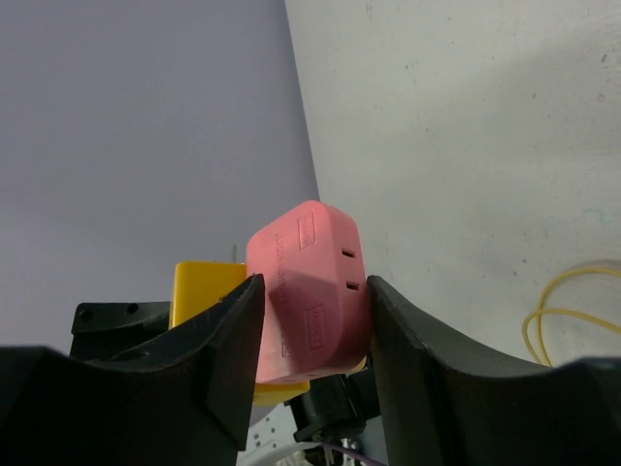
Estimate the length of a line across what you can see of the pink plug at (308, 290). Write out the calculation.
Real span ≈ 6.5 cm
Edge pixels: (301, 204), (316, 378)
Apparent span = √((316 - 301)² + (378 - 204)²) = 175 px
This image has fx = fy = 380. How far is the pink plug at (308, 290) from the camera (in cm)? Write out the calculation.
Distance = focal length × real span / apparent span = 380 × 6.5 / 175 = 14.1 cm
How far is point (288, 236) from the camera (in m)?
0.151
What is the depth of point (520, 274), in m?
0.275
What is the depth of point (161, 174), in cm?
66.8
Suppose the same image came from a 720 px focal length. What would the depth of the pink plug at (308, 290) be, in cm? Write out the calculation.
Distance = focal length × real span / apparent span = 720 × 6.5 / 175 = 26.7 cm
